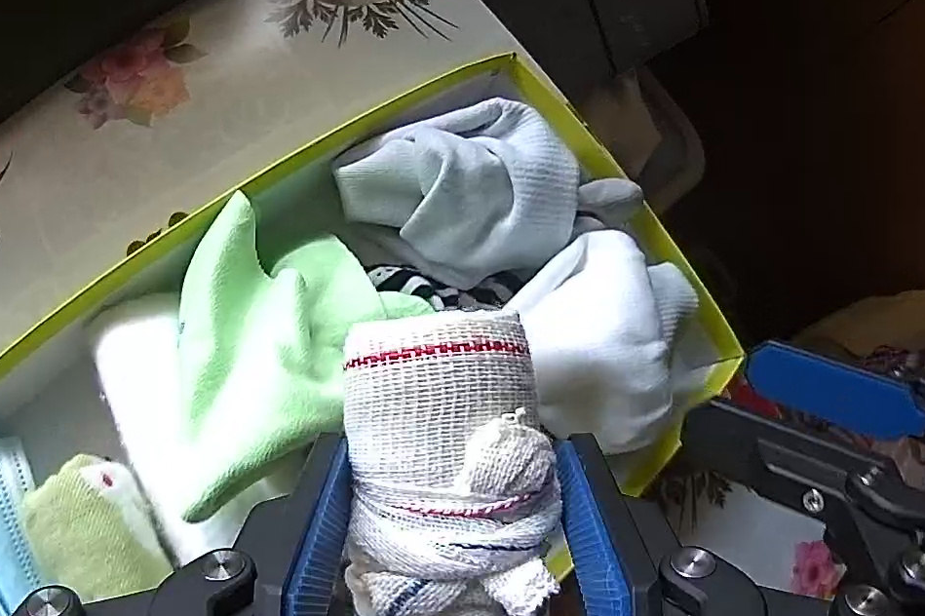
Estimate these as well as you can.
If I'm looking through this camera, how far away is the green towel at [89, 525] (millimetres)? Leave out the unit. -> 114
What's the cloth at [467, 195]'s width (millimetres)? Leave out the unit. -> 55
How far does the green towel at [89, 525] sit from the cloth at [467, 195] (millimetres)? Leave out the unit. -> 139
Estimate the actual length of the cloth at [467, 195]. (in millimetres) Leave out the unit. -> 78
